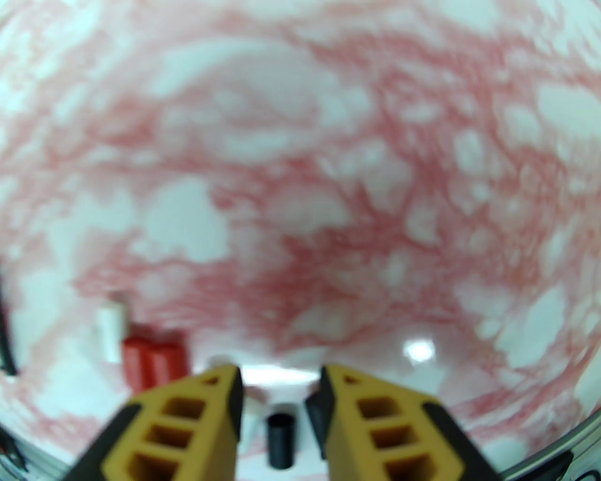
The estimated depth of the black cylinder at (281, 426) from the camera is twelve centimetres.
